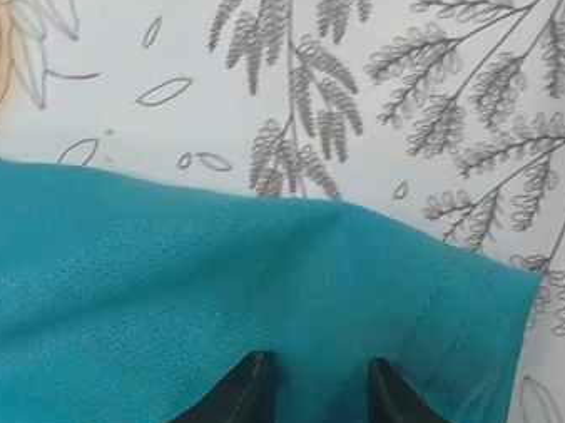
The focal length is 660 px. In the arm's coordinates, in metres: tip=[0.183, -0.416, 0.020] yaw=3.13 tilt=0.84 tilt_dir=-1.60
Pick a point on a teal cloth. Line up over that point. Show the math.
Teal cloth: pixel (10, 318)
Spot straight below the gripper: (316, 371)
Error right in the picture ≈ -0.065 m
Error up in the picture ≈ 0.013 m
Picture right, in the arm's axes = (cos(yaw), sin(yaw)) = (cos(3.13), sin(3.13)) = (-1.000, 0.012)
Picture up, in the arm's axes = (-sin(yaw), cos(yaw)) = (-0.012, -1.000)
Move = error right · picture right + error up · picture up = -0.065 · (-1.000, 0.012) + 0.013 · (-0.012, -1.000) = (0.065, -0.014) m
Target = tip + move = (0.183, -0.416) + (0.065, -0.014) = (0.248, -0.430) m
Distance to move = √(0.065² + (-0.014)²) = 0.066 m
Lined up already (within 0.02 m)? 0.066 ≥ 0.02, so no
